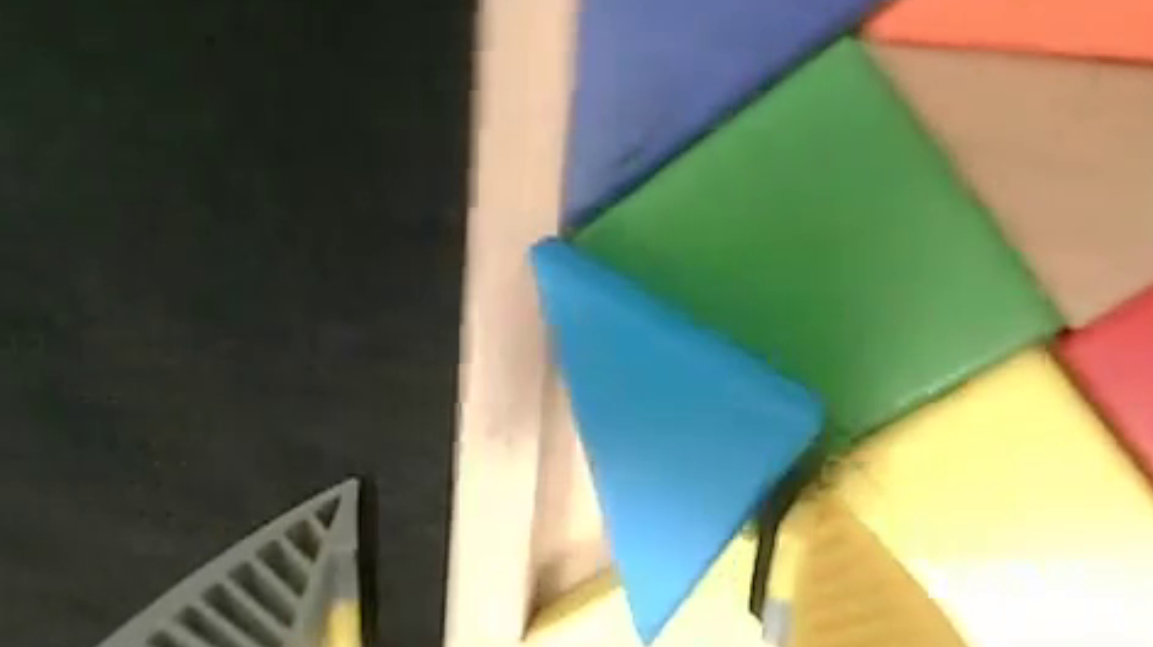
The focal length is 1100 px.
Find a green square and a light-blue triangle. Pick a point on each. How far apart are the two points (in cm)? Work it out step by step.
Green square: pixel (826, 242), depth: about 12.6 cm
Light-blue triangle: pixel (668, 426), depth: about 12.7 cm
Offset in the image plane: about 2.7 cm
Depth offset = 12.7 - 12.6 = 0.1 cm
Total distance = sqrt(offset in the image plane^2 + depth offset^2) = sqrt(2.7^2 + 0.1^2) = 2.7 cm
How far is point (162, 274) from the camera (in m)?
0.17
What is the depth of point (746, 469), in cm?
12.4
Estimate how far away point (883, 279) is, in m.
0.12
